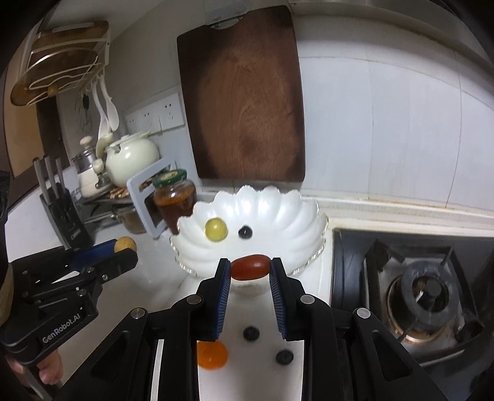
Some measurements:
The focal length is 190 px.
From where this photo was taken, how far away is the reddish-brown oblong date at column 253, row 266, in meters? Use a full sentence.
In camera coordinates, the reddish-brown oblong date at column 253, row 266 has a depth of 0.118m.
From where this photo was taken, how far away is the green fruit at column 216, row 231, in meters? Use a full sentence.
In camera coordinates, the green fruit at column 216, row 231 has a depth of 0.382m.
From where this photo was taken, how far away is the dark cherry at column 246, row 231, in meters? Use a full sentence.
In camera coordinates, the dark cherry at column 246, row 231 has a depth of 0.384m.
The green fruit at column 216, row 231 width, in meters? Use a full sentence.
A gripper closing on the green fruit at column 216, row 231 needs an opening of about 0.047m.
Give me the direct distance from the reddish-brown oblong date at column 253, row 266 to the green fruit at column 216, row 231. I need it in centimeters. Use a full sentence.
Going straight from the reddish-brown oblong date at column 253, row 266 to the green fruit at column 216, row 231 covers 27.3cm.
